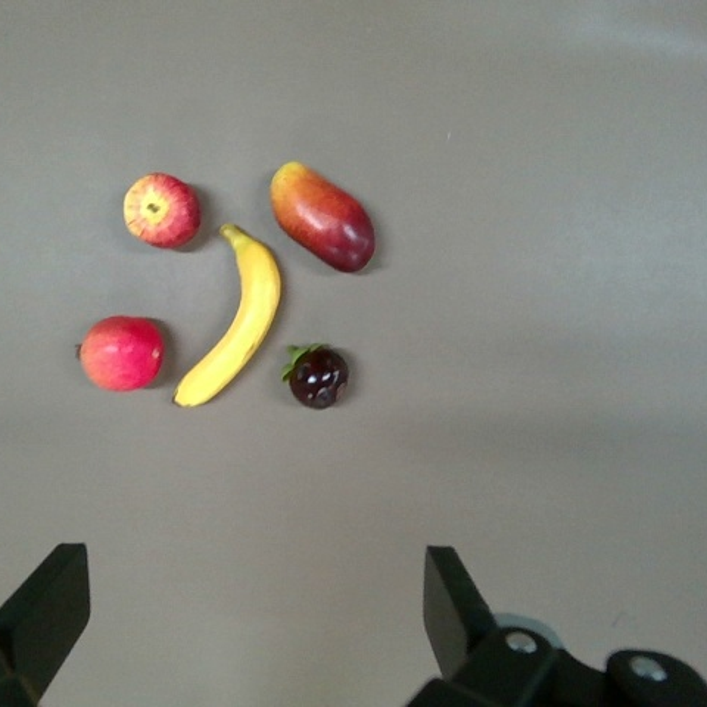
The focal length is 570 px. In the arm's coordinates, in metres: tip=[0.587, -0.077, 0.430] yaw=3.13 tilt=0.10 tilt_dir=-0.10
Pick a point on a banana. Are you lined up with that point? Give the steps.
Banana: pixel (259, 273)
Spot straight below the gripper: (321, 392)
Gap right in the image ≈ -0.059 m
Gap up in the image ≈ 0.115 m
Image right, in the arm's axes = (cos(yaw), sin(yaw)) = (cos(3.13), sin(3.13)) = (-1.000, 0.012)
Image up, in the arm's axes = (-sin(yaw), cos(yaw)) = (-0.012, -1.000)
Move = gap right × image right + gap up × image up = -0.059 × (-1.000, 0.012) + 0.115 × (-0.012, -1.000) = (0.058, -0.116) m
New position = tip + move = (0.587, -0.077) + (0.058, -0.116) = (0.645, -0.193) m
Distance to move = √(0.058² + (-0.116)²) = 0.130 m
Lined up (within 0.02 m)? 0.130 ≥ 0.02, so no
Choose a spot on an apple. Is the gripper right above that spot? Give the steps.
Apple: pixel (161, 205)
Spot straight below the gripper: (321, 392)
Gap right in the image ≈ -0.145 m
Gap up in the image ≈ 0.178 m
Image right, in the arm's axes = (cos(yaw), sin(yaw)) = (cos(3.13), sin(3.13)) = (-1.000, 0.012)
Image up, in the arm's axes = (-sin(yaw), cos(yaw)) = (-0.012, -1.000)
Move = gap right × image right + gap up × image up = -0.145 × (-1.000, 0.012) + 0.178 × (-0.012, -1.000) = (0.143, -0.180) m
New position = tip + move = (0.587, -0.077) + (0.143, -0.180) = (0.730, -0.257) m
Distance to move = √(0.143² + (-0.180)²) = 0.230 m
Lined up (within 0.02 m)? 0.230 ≥ 0.02, so no
